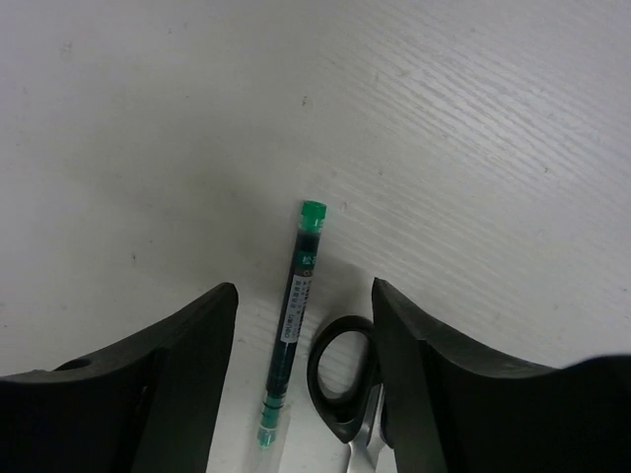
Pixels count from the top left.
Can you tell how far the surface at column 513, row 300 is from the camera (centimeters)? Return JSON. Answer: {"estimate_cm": 16.5}
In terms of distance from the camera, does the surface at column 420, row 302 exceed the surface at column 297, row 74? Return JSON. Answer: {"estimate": true}
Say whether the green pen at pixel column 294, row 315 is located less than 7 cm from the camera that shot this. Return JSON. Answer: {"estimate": false}
